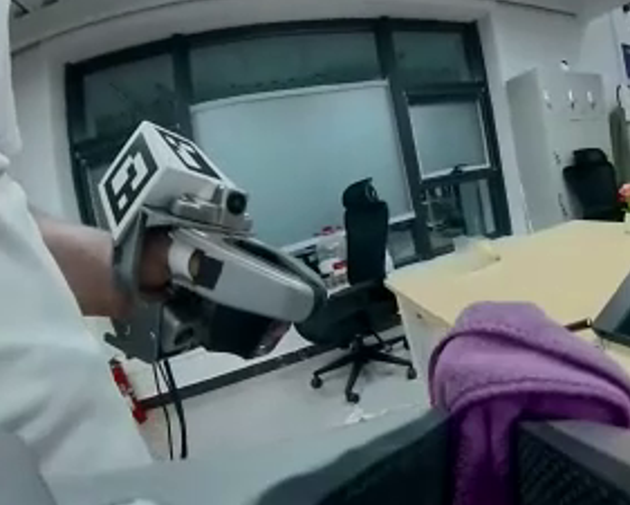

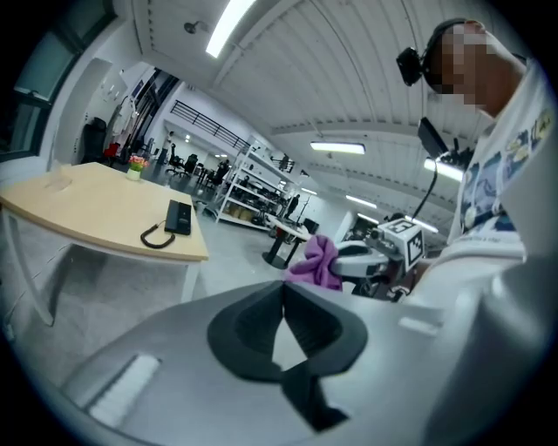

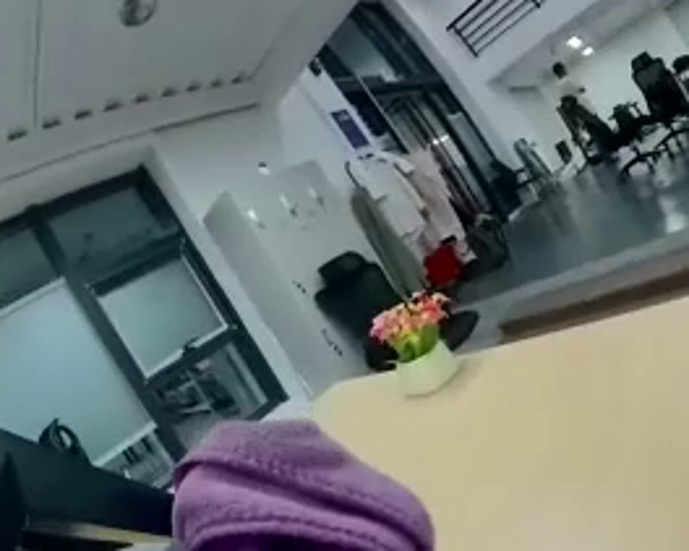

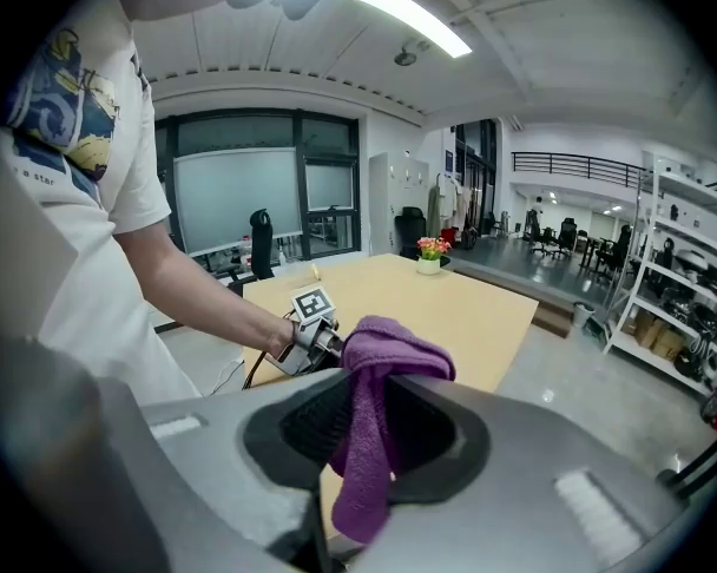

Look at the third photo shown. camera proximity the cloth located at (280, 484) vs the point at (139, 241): The cloth located at (280, 484).
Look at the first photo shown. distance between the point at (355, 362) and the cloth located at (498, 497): 195 centimeters.
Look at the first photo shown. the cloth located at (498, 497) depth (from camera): 8 centimeters.
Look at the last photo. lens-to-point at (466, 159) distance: 354 centimeters.
